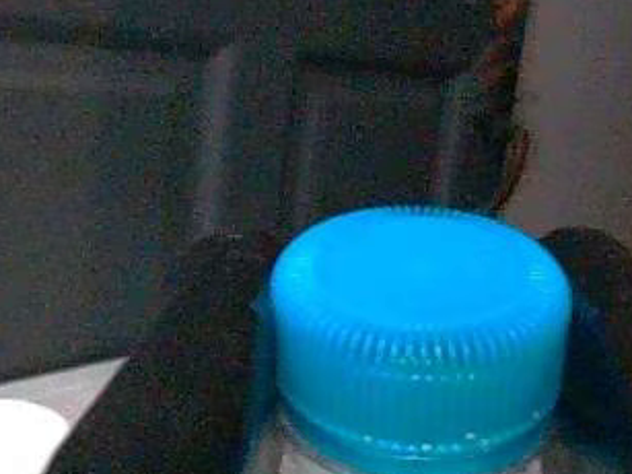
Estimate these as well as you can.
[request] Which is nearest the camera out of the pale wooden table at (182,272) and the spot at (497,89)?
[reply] Pale wooden table not found.
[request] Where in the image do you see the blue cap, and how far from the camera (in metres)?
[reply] (418,324), 0.072 m
